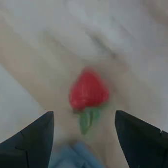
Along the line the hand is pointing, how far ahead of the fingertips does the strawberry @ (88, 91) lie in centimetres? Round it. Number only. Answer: 2
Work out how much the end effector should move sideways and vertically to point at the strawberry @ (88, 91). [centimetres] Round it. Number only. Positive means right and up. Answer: (+0, +1)
